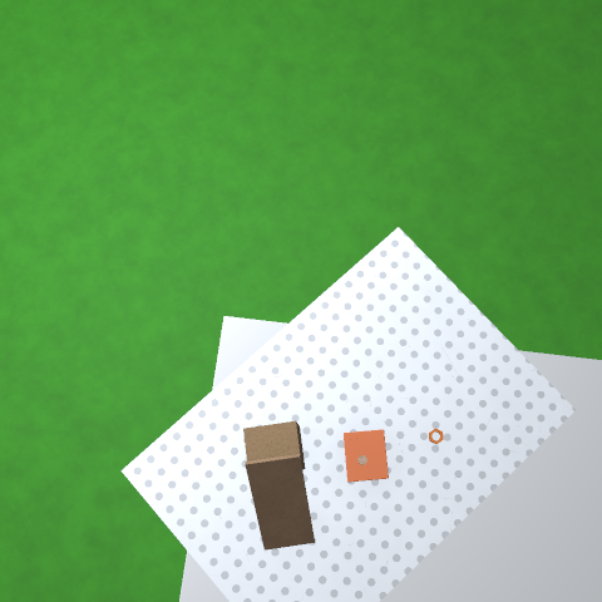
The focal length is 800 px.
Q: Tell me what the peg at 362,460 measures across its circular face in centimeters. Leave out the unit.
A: 1.3
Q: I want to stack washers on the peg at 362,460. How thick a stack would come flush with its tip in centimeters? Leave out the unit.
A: 1.1
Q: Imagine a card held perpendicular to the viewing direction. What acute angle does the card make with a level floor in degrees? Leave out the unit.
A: 13
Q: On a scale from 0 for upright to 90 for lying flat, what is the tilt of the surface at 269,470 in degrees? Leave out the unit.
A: 45
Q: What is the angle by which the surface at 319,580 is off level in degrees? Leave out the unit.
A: 0
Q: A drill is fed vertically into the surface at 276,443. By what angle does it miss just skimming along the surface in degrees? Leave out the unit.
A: 90
